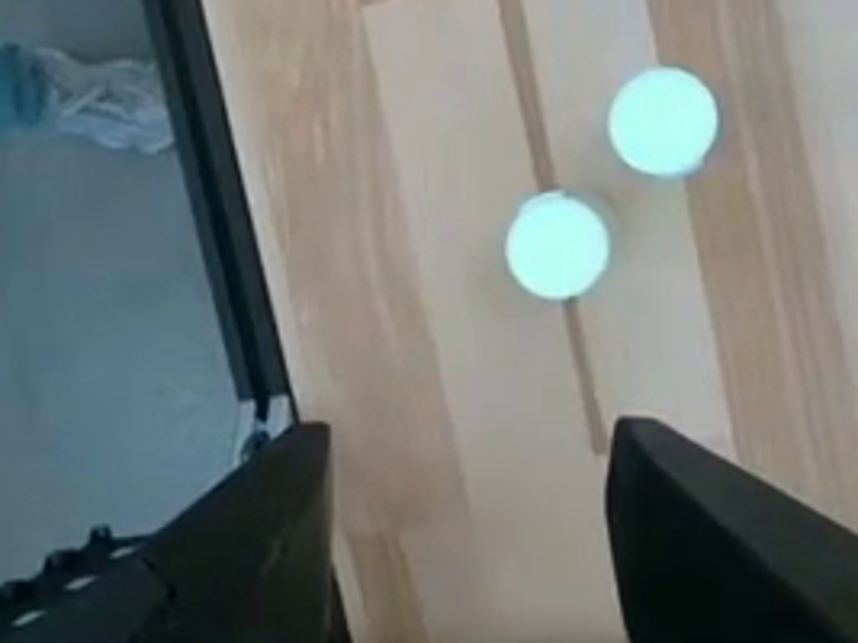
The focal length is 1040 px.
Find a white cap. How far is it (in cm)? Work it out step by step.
Location: (560, 239)
Opposite edges: (559, 194), (559, 300)
Apparent size = 300 - 194 = 106 px
Physical size ≈ 2.8 cm
Depth = focal length * physical size / apparent size = 1040 * 2.8 / 106 = 27.5 cm
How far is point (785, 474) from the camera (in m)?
0.322
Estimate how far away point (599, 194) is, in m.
0.327
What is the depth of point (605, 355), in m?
0.334
